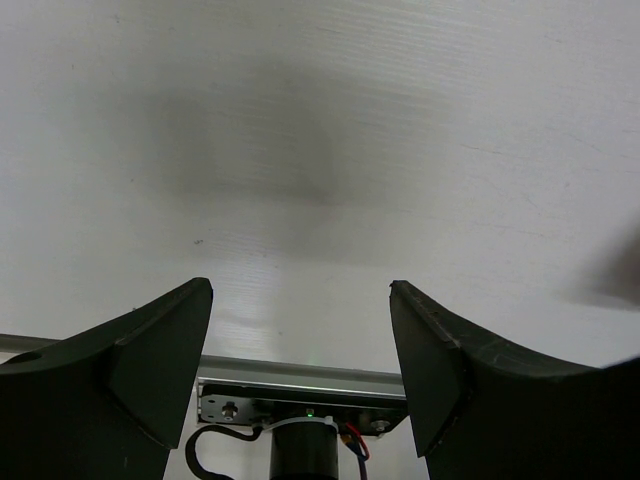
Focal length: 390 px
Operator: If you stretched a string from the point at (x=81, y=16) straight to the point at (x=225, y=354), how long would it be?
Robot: Around 24.6 cm, point to point.
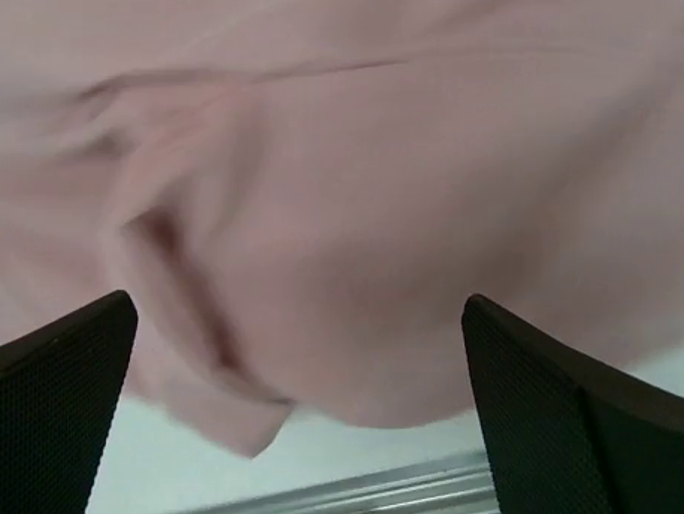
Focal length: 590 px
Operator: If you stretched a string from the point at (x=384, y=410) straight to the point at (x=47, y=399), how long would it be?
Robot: Around 24.4 cm, point to point.
